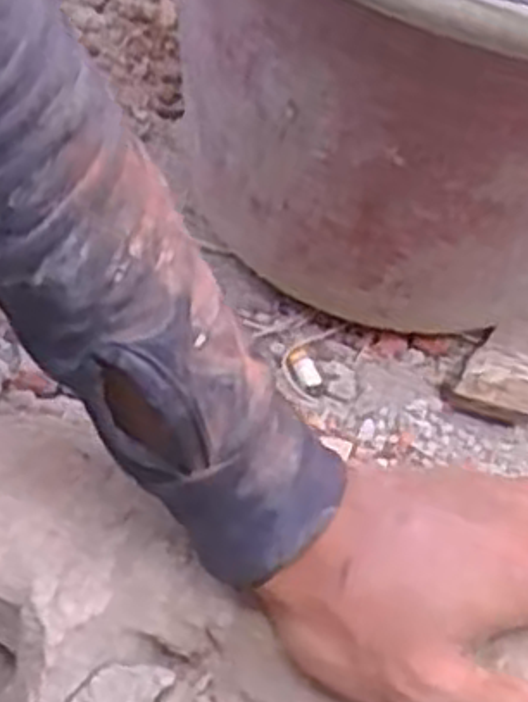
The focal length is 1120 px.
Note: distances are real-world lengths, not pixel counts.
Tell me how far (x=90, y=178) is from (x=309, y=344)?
8.33 inches

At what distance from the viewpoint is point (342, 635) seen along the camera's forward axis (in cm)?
34.2

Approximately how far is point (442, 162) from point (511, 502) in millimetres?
120

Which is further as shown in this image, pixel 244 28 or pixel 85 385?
pixel 244 28

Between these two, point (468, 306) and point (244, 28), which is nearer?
point (244, 28)

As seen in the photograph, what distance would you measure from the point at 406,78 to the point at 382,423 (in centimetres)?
15.6

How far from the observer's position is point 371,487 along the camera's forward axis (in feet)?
1.185

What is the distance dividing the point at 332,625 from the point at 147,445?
8.1 centimetres

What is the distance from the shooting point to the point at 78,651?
0.369 metres

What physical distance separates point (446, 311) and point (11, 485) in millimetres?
194

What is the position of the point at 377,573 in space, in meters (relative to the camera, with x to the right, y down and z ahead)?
(0.035, 0.069, 0.345)

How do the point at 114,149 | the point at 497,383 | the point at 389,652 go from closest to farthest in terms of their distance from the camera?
the point at 114,149 < the point at 389,652 < the point at 497,383

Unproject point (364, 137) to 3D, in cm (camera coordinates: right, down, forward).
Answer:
(3.6, -7.5, 38.8)

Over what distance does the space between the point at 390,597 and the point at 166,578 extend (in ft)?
0.265

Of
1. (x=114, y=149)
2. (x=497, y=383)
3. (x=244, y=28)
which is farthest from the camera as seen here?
(x=497, y=383)

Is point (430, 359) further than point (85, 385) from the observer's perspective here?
Yes

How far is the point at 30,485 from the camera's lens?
0.395m

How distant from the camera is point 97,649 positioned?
373 millimetres

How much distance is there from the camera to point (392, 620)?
1.113 feet

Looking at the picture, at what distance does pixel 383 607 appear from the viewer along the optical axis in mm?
340

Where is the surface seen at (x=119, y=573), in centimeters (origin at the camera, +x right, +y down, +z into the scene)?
(-4.7, 7.3, 37.7)

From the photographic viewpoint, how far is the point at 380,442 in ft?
1.485

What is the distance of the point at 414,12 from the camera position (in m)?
0.322
